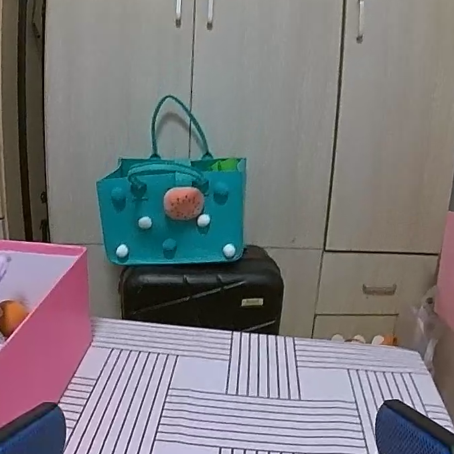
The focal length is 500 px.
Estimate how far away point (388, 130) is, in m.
1.140
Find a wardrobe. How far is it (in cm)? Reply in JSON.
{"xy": [260, 32], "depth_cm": 103.1}
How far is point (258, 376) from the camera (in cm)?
49.7
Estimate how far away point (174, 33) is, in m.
1.021
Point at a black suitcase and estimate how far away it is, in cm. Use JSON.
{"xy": [203, 290], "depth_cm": 104.8}
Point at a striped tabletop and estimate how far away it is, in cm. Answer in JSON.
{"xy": [260, 434], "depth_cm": 41.8}
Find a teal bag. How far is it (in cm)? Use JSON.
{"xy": [173, 213], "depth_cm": 97.6}
